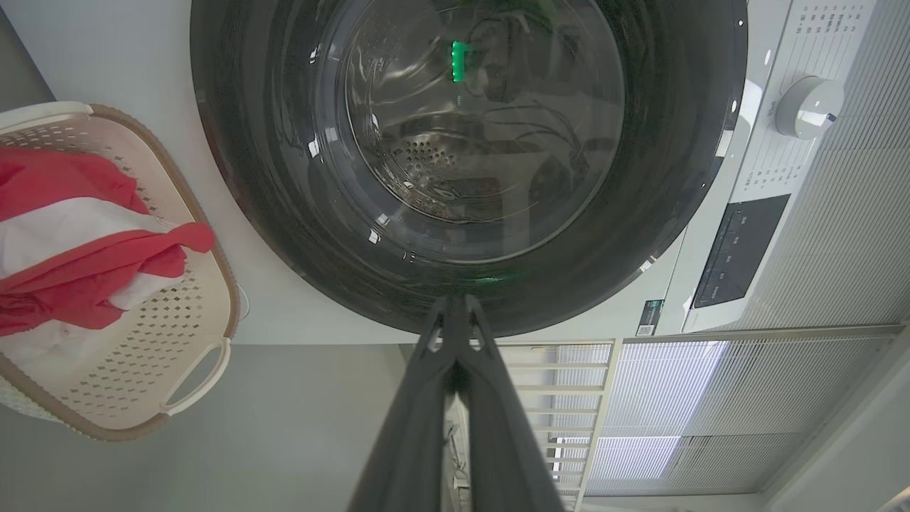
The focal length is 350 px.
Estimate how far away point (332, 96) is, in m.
0.38
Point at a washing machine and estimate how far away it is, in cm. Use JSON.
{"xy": [538, 155], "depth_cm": 39.0}
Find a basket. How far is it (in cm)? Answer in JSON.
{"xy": [109, 397], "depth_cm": 34.6}
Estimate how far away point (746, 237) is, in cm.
41.3
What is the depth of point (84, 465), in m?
0.39
